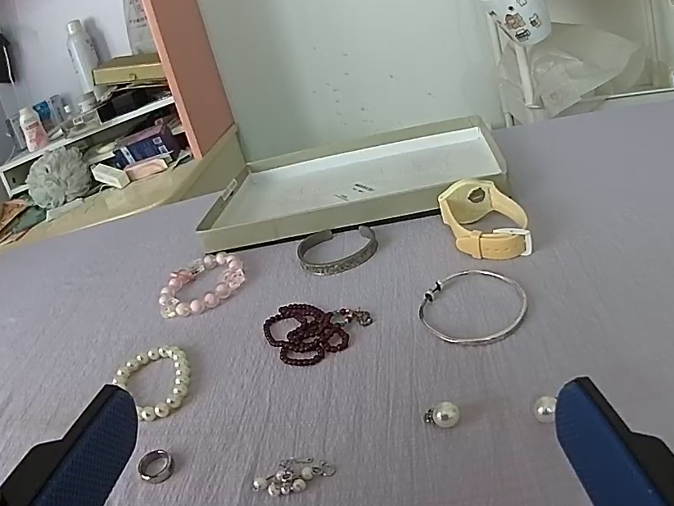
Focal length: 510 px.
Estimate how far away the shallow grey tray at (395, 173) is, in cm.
53.9
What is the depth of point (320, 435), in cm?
25.5
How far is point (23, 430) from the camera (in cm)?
30.4
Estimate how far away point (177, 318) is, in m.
0.393
